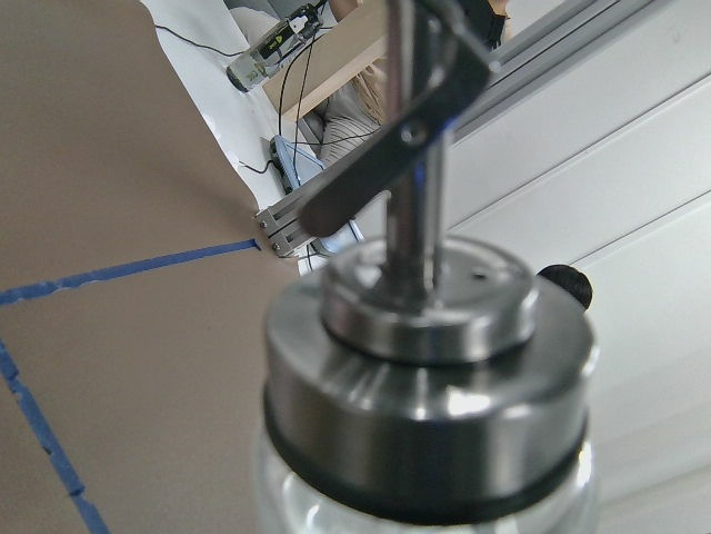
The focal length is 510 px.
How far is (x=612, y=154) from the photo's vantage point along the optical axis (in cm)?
223.5

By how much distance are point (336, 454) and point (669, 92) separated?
250.2cm

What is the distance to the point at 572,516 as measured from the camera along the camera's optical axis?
246mm

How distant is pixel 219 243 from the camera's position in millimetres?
565

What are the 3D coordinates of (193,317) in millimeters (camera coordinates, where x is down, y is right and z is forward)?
(47, -148, 467)

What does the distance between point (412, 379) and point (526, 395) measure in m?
0.031

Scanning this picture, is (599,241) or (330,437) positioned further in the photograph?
(599,241)

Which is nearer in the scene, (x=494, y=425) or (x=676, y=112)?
(x=494, y=425)

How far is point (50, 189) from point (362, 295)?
0.355 metres

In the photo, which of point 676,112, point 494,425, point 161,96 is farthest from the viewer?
point 676,112

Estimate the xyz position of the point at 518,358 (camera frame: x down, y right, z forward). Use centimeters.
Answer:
(2.7, 4.6, 14.8)

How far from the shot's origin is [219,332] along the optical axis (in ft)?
1.595

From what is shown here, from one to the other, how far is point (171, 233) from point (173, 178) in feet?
0.266

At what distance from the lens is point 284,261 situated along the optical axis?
666 mm

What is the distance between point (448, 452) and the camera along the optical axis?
0.131m

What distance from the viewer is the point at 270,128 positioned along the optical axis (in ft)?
3.927

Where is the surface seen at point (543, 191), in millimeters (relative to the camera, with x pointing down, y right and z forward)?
(-335, 853, 2345)

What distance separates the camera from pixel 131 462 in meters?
0.339

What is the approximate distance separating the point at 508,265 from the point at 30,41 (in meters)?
0.508

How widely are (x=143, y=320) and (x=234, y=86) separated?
2.841 feet

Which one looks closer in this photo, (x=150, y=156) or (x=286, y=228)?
(x=150, y=156)

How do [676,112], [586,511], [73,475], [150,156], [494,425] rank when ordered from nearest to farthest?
[494,425] < [586,511] < [73,475] < [150,156] < [676,112]

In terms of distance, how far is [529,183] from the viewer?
2.357 metres
